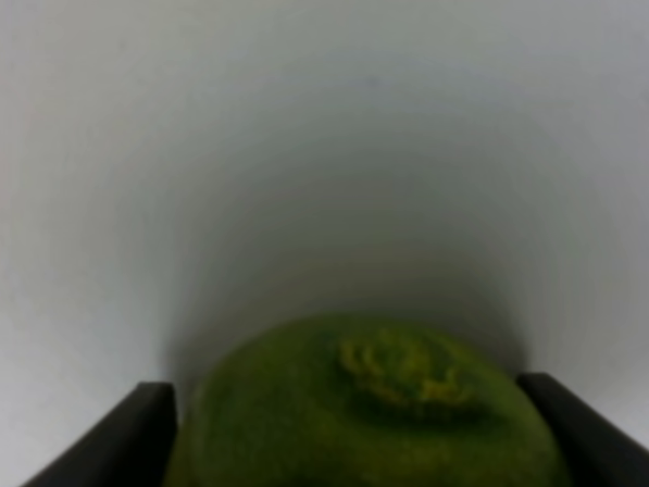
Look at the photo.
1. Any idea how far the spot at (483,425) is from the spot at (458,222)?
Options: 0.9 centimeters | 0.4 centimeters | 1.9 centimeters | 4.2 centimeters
4.2 centimeters
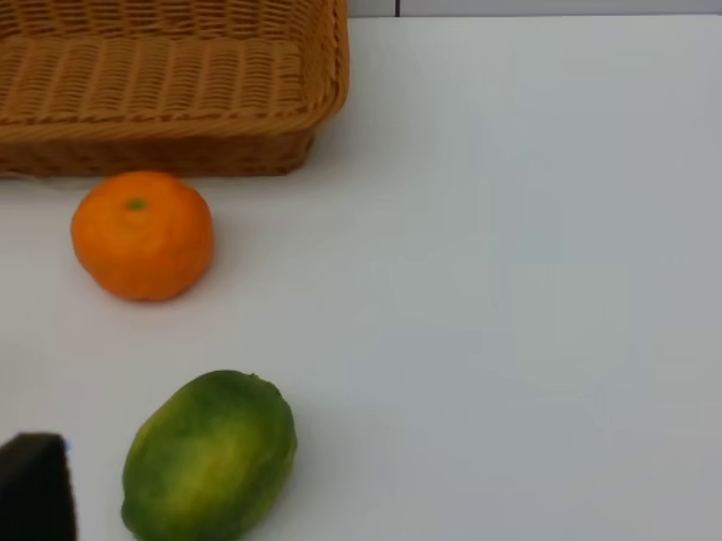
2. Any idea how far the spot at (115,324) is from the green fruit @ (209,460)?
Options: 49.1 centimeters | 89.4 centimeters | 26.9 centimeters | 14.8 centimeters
14.8 centimeters
